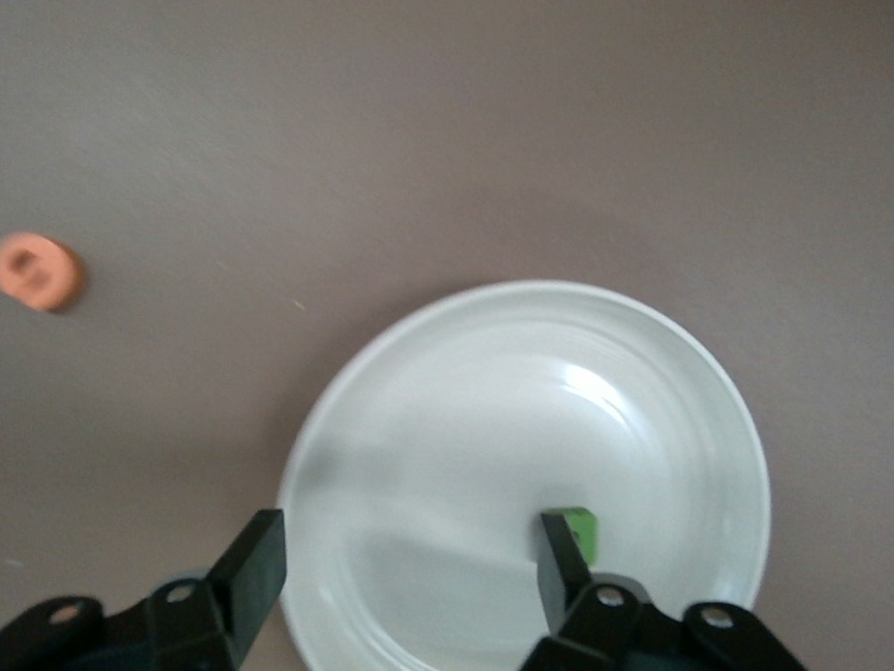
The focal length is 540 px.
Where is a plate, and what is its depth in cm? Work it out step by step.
Pixel: (461, 406)
Edges: (282, 485), (766, 465)
Apparent size = √((766 − 282)² + (485 − 465)²) = 484 px
Actual size ≈ 19.2 cm
Distance from the camera = focal length × actual size ÷ apparent size = 540 × 19.2 ÷ 484 = 21.4 cm
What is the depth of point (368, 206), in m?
0.219
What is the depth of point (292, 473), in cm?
19.4
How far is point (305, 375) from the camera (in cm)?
21.9
